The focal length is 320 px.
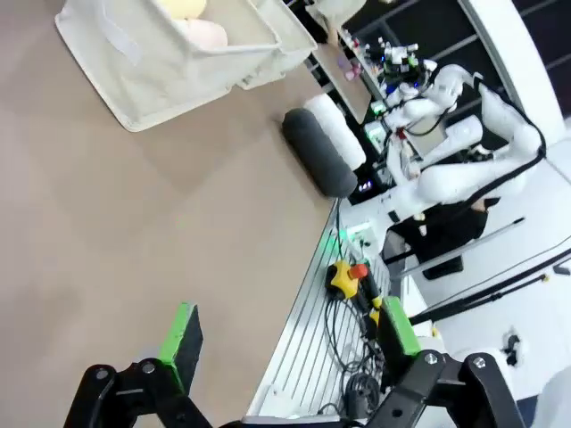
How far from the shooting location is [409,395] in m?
0.077

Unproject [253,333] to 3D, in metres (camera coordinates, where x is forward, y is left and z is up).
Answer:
(0.367, 0.037, -0.135)

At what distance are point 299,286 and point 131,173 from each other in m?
0.291

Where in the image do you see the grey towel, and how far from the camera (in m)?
[319,152], 0.642 m

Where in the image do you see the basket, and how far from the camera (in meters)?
[135,71], 0.296 meters

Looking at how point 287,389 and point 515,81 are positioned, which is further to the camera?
point 515,81

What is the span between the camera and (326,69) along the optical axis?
1883mm

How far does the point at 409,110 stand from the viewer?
1.829 meters

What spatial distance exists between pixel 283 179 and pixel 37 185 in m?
0.416

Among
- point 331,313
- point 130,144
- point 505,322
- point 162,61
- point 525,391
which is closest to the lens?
point 162,61

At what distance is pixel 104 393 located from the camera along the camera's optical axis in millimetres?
79

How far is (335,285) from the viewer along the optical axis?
2.708 ft

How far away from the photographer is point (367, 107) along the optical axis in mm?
2333

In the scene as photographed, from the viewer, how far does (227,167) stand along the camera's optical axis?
463mm

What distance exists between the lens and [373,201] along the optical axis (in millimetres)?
1044

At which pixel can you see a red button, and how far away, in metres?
(360, 270), 0.820 metres

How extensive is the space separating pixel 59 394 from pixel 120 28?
0.348 metres

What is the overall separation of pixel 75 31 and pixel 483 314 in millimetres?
2976

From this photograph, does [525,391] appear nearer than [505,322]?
Yes

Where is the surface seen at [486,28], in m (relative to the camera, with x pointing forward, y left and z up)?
(3.034, -2.576, 2.441)
